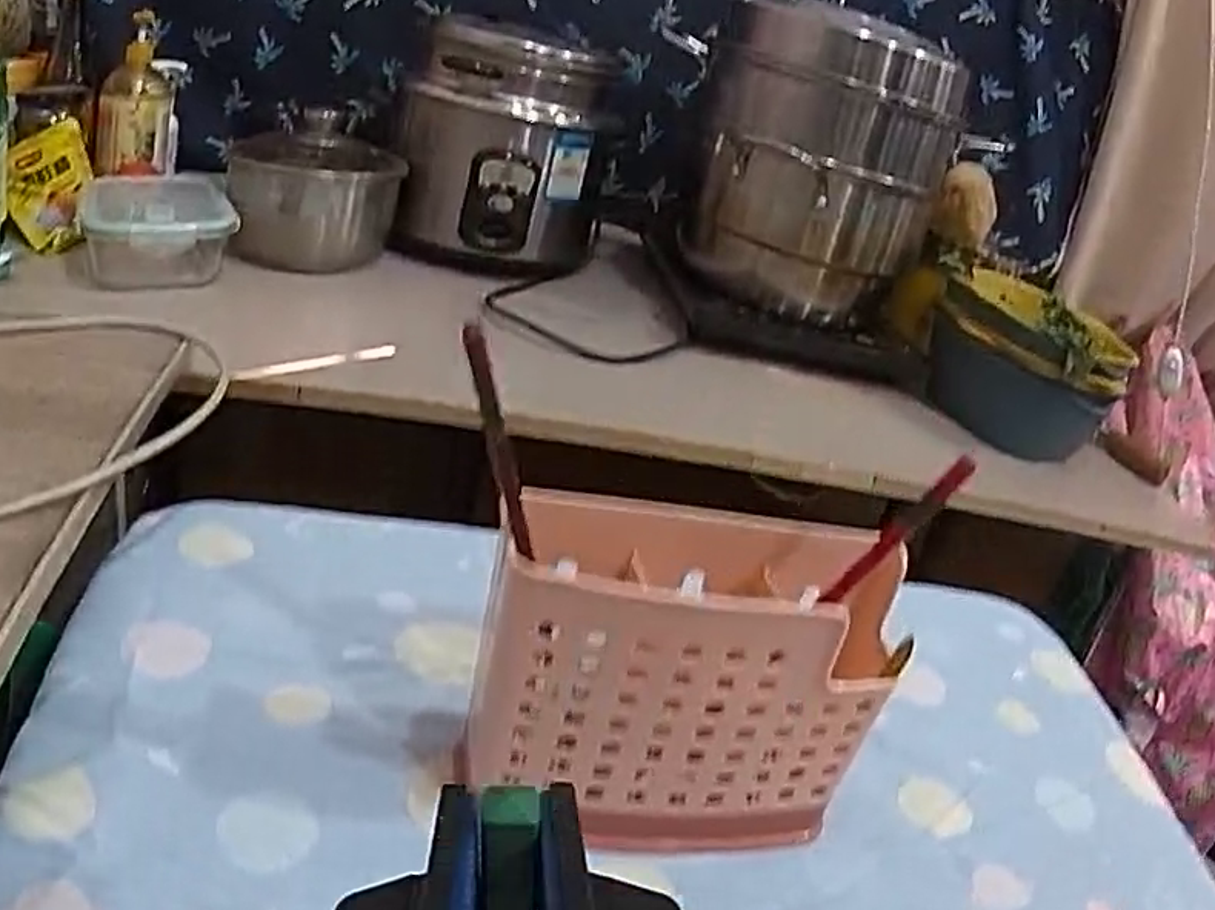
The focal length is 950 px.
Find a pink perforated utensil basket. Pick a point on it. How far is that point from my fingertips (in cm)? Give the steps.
Where the fingertips would meet: at (505, 809), depth: about 13.1 cm
Pink perforated utensil basket: at (654, 658), depth: about 36.9 cm
Ahead = object depth - fingertip depth = 36.9 - 13.1 = 23.8 cm
Right of the fingertips: about 5.8 cm
Down from the fingertips: about 0.3 cm
Distance = sqrt(ahead^2 + right^2 + down^2) = sqrt(23.8^2 + 5.8^2 + 0.3^2) = 24.5 cm
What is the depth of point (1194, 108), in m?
0.942
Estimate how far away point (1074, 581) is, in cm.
100.1
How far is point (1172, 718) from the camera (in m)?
0.947
